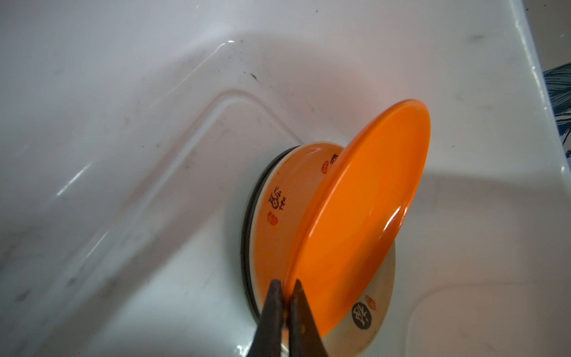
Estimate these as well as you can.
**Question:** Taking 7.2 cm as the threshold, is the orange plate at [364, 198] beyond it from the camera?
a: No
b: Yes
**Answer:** b: Yes

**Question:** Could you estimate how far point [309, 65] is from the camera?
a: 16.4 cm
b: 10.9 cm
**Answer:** a: 16.4 cm

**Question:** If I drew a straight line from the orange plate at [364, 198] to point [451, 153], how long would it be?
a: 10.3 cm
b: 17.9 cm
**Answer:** a: 10.3 cm

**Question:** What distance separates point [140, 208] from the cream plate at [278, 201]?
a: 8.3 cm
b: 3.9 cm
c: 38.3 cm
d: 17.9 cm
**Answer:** a: 8.3 cm

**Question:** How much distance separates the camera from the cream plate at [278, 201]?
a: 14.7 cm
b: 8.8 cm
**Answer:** a: 14.7 cm

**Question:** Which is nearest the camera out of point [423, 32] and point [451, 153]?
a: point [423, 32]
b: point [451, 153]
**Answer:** a: point [423, 32]

